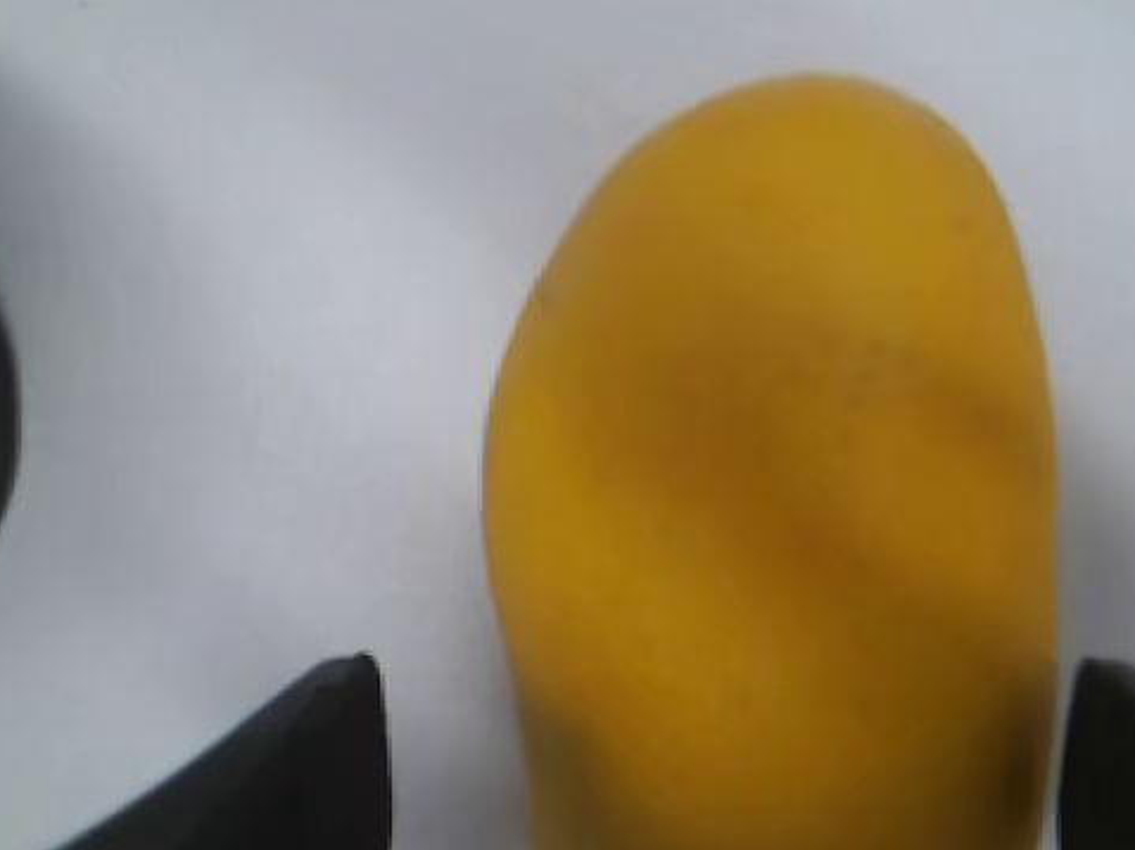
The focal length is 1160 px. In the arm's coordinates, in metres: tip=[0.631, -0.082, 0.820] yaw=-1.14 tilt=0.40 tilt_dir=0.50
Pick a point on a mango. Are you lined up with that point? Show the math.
Mango: at (756, 703)
Going straight down, the gripper lands at: (718, 737)
Error right in the image: about 0.004 m
Error up in the image: about 0.006 m
Image right, in the arm's axes = (cos(yaw), sin(yaw)) = (cos(-1.14), sin(-1.14)) = (0.418, -0.909)
Image up, in the arm's axes = (-sin(yaw), cos(yaw)) = (0.909, 0.418)
Move = error right * image right + error up * image up = 0.004 * (0.418, -0.909) + 0.006 * (0.909, 0.418) = (0.007, -0.001) m
New position = tip + move = (0.631, -0.082) + (0.007, -0.001) = (0.638, -0.083) m
Length of the move = sqrt(0.007^2 + (-0.001)^2) = 0.007 m
Lined up (within 0.02 m)? 0.007 < 0.02, so yes
